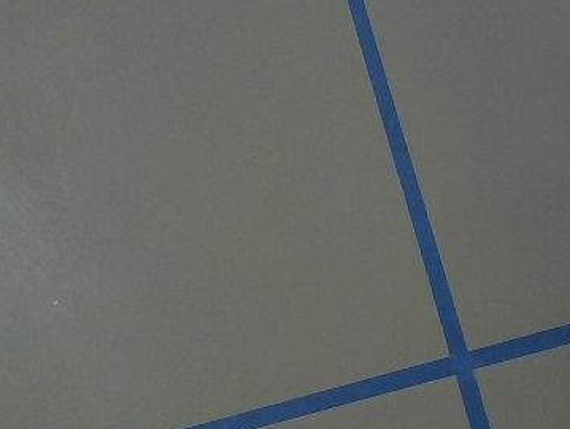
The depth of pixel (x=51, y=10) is 527mm.
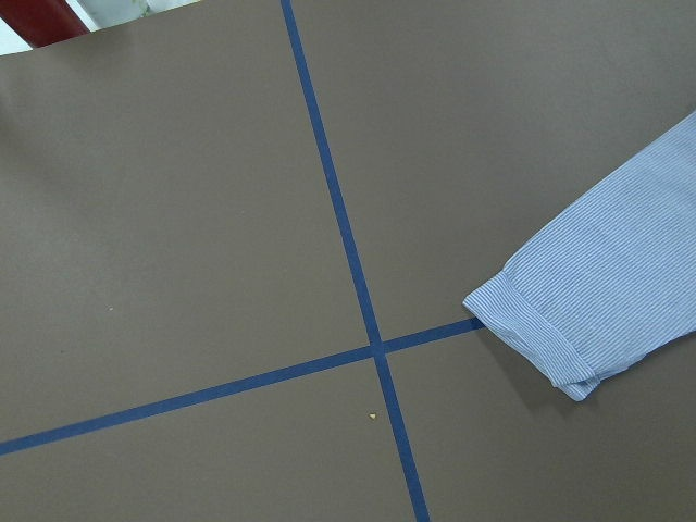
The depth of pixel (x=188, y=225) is 464mm.
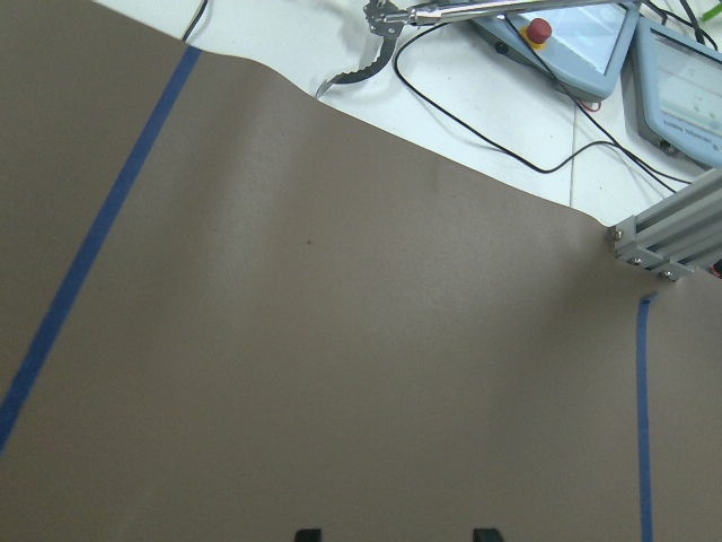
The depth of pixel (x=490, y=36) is 649mm.
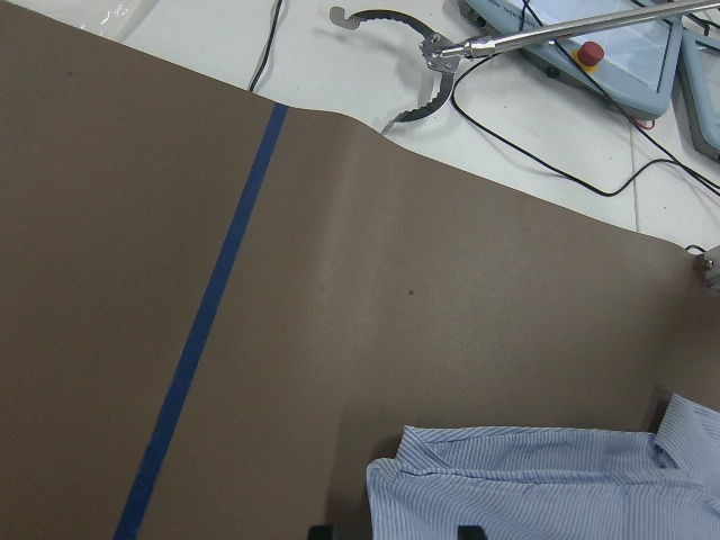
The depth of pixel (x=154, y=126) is 343mm.
